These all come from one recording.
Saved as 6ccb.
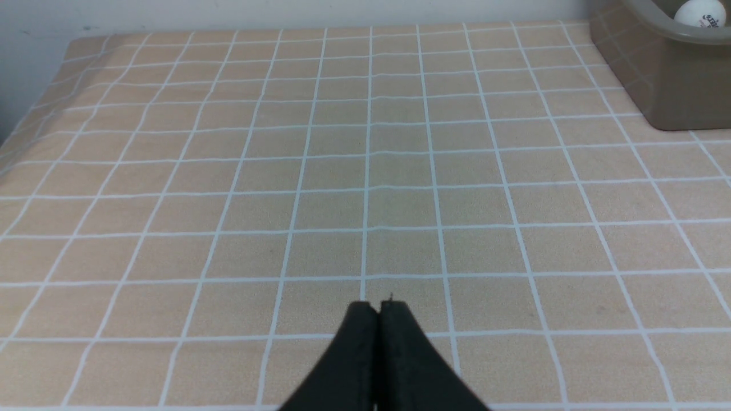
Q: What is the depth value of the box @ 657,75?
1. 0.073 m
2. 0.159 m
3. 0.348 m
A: 3
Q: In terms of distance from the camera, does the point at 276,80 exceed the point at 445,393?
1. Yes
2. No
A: 1
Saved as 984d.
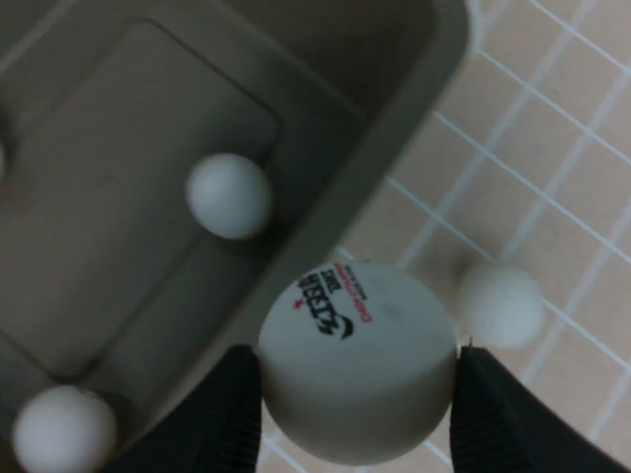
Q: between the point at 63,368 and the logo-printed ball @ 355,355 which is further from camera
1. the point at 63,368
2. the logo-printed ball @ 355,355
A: 1
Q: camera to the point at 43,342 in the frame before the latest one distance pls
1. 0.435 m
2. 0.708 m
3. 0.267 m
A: 3
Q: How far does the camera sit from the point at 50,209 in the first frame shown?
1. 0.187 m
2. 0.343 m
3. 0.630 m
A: 2
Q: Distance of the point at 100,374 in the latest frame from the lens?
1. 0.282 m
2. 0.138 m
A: 1
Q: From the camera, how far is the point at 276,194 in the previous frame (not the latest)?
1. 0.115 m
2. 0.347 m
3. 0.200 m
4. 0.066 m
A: 2
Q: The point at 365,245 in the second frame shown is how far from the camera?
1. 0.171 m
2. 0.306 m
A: 2
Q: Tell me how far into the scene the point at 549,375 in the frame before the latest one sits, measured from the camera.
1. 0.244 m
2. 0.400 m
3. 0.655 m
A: 1
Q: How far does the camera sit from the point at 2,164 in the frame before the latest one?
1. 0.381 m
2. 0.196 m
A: 1
